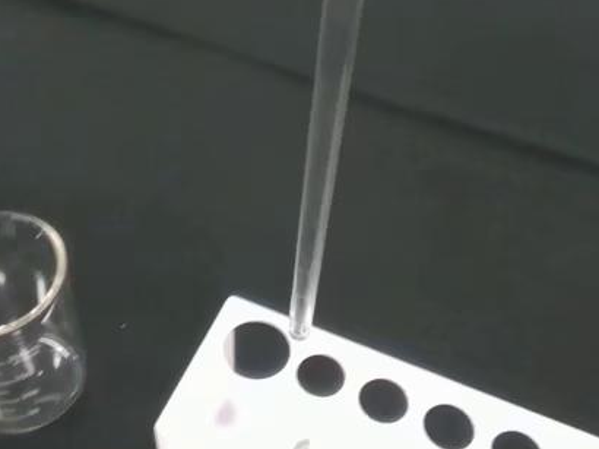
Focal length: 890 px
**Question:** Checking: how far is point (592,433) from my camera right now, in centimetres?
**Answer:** 48.3 cm.

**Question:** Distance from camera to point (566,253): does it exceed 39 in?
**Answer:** No.

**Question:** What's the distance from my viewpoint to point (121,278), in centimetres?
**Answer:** 52.8 cm.

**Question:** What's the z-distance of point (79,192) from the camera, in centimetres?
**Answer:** 56.8 cm.

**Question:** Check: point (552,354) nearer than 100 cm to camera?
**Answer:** Yes.

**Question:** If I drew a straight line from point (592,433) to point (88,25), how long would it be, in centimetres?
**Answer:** 44.9 cm.

